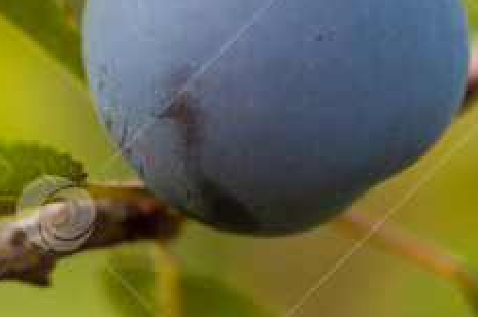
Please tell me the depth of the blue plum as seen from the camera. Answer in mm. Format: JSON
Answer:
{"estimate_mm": 158}
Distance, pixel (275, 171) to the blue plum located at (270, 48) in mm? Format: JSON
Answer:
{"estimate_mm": 10}
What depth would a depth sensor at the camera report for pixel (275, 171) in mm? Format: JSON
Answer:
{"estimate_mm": 161}
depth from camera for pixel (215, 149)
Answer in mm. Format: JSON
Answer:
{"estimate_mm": 161}
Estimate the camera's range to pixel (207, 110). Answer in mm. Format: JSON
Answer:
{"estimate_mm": 159}
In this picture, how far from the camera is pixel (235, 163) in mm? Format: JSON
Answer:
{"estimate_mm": 161}
